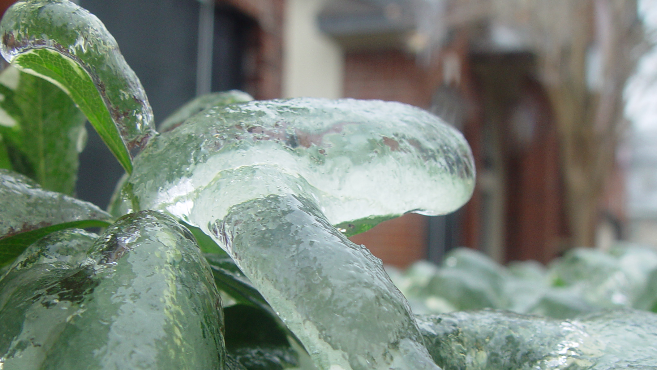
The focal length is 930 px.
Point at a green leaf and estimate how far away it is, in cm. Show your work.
Pixel: (80, 68)
Endpoints: (17, 3), (147, 139)
Apparent span = sqrt((147 - 17)^2 + (139 - 3)^2) = 188 px
Actual span ≈ 3.8 cm
Distance = focal length * actual span / apparent span = 930 * 3.8 / 188 = 18.8 cm
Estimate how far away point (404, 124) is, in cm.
18.8
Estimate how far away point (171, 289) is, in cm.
17.7
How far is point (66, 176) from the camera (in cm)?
20.9
